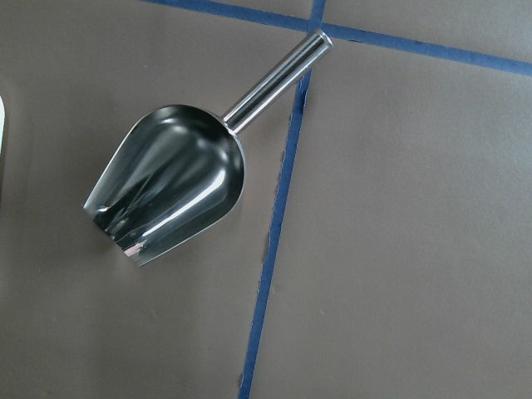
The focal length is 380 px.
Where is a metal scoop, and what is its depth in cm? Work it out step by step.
Location: (172, 179)
Endpoints: (111, 238), (319, 30)
Apparent span = sqrt((319 - 111)^2 + (238 - 30)^2) = 294 px
Real span: about 23.3 cm
Depth = focal length * real span / apparent span = 380 * 23.3 / 294 = 30.1 cm
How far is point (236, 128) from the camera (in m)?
0.29
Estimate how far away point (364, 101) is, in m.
0.33
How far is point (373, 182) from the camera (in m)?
0.34
